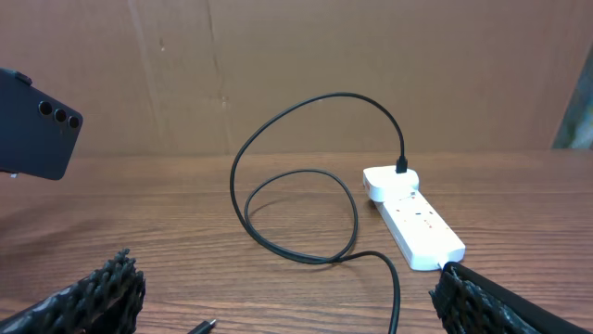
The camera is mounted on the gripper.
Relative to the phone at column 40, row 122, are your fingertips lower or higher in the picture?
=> Lower.
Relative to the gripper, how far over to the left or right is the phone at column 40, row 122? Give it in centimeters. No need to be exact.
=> Left: 24 centimeters.
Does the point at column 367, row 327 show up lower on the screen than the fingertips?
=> Yes.
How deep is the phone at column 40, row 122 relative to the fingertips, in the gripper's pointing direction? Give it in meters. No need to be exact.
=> ~0.20 meters.
